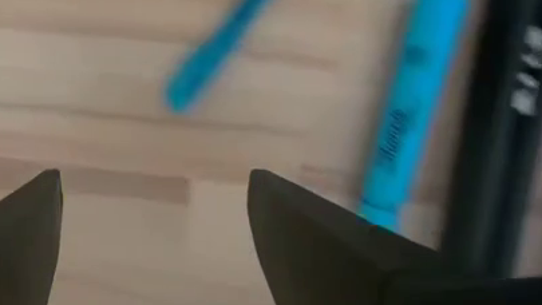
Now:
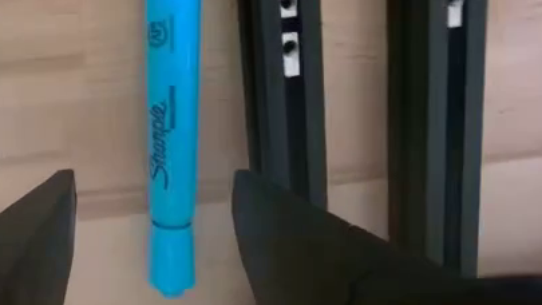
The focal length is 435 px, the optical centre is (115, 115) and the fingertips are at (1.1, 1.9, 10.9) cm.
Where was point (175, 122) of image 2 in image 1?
[413, 126]
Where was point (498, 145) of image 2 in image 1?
out of view
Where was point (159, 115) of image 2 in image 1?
[401, 118]
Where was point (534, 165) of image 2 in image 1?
out of view
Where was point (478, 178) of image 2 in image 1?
out of view
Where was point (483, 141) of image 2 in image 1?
out of view
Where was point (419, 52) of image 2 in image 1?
out of view
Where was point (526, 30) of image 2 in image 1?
out of view
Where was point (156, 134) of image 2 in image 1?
[392, 132]
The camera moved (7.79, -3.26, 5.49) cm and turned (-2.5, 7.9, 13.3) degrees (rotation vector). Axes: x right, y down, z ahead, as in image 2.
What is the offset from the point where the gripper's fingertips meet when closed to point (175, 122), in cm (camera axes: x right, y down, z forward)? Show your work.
In image 1: (413, 126)
Lens distortion: small
Corrected for the turn = (413, 126) rotated by (2.5, -7.9, -13.3) degrees = (326, 50)
Parallax in x = 326 - 175 = 151 px
Pixels from centre = 326 - 115 = 211 px
Depth = (focal length × move right - pixels from centre × move ahead) / parallax = (435 × 7.79 - 211 × 5.49) / 151 = (3388.65 - 1158.39) / 151 = 2230.26 / 151 = 14.8 cm
Right of the camera = (x - centre x) × depth / focal length = (175 - 115) × 14.8 / 435 = 2.0 cm
Down from the camera = (y - centre y) × depth / focal length = (122 - 115) × 14.8 / 435 = 0.2 cm
Offset = (right, down, depth) - fingertips = (2.0, 0.2, 14.8) - (1.1, 1.9, 10.9) = (0.9, -1.7, 3.9) cm
If I closed now, would that point be between the fingertips? no
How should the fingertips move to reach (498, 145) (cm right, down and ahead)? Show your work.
In image 1: out of view, so can't triangulate
Estimated depth ≈ 15.9 cm
Right of the camera ≈ 14.2 cm
Down from the camera ≈ 1.1 cm
Offset = (right, down, depth) - fingertips = (14.2, 1.1, 15.9) - (1.1, 1.9, 10.9) = (13.1, -0.8, 5.0) cm
If I closed now, would that point be between the fingertips? no
